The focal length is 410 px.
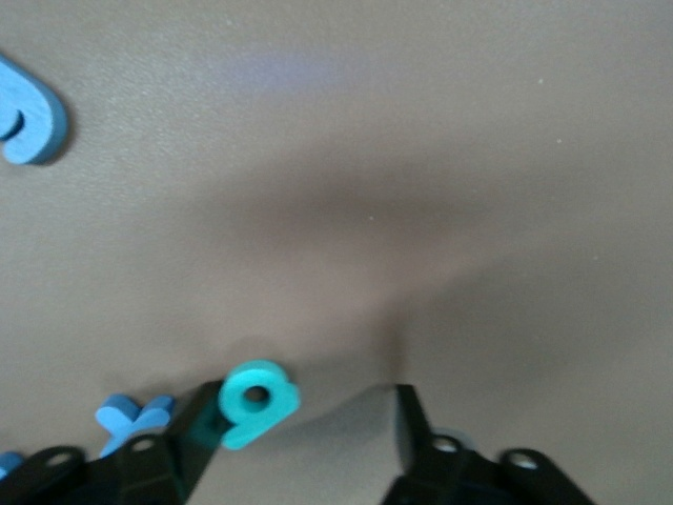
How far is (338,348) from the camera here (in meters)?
0.154

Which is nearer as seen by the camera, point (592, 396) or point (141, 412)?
point (141, 412)

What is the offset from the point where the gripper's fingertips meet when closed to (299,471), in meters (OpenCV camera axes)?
(-0.005, 0.029, 0.001)

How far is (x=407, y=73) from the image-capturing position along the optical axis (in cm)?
13.5

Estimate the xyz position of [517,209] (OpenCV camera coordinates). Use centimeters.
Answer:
(6.6, -1.6, 15.0)

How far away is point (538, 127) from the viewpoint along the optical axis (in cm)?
14.4

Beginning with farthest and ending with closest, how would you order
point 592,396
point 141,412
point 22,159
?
point 592,396 → point 141,412 → point 22,159

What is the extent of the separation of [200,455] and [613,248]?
16.9 cm

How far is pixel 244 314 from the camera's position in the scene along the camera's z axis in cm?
14.7

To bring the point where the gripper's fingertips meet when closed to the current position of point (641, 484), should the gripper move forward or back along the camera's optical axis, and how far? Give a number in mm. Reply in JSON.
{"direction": "forward", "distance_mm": 23}

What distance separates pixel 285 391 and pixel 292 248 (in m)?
0.052

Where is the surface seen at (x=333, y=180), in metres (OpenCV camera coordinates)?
(-0.002, -0.025, 0.140)

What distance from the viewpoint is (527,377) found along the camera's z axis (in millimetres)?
167

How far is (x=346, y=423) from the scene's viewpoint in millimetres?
162

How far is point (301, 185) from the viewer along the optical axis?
139 millimetres

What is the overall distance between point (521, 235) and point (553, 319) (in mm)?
39

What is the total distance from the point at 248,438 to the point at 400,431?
5.6 cm

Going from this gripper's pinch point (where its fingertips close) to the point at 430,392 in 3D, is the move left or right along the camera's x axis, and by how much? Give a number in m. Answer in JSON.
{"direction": "right", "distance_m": 0.048}

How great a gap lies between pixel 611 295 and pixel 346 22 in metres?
0.145

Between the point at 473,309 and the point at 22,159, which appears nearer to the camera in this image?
the point at 22,159

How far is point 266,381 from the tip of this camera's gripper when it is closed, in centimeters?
2.8

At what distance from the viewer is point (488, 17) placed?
5.27 inches

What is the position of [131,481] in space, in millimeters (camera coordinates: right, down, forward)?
(-46, 51, 90)

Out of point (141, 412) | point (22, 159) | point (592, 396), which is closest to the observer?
point (22, 159)

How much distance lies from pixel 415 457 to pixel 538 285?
0.285ft

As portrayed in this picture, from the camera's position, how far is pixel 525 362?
0.542 feet

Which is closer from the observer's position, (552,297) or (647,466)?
(552,297)
